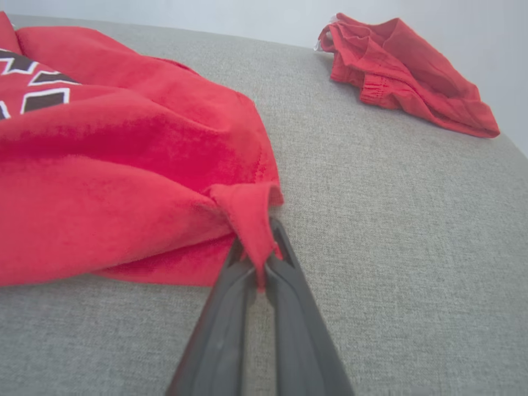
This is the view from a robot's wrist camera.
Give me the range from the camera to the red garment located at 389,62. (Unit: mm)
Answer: 233 millimeters
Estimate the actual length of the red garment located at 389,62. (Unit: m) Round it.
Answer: 0.19 meters
